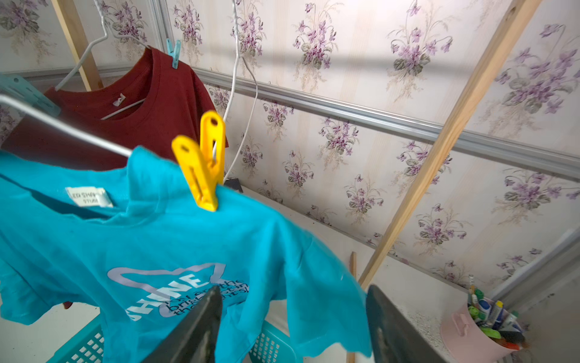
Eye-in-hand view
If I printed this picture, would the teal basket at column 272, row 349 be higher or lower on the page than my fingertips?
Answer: lower
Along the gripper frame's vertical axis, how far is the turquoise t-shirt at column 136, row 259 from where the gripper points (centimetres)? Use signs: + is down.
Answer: 5.9
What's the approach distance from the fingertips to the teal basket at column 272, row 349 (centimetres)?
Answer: 14.3
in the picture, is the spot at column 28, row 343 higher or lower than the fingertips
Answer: lower
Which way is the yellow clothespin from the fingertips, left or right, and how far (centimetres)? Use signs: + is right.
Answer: -5.8
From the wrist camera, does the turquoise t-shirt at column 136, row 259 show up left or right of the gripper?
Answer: left
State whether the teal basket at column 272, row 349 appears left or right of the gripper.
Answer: left
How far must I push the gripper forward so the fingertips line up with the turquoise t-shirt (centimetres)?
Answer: 7.6
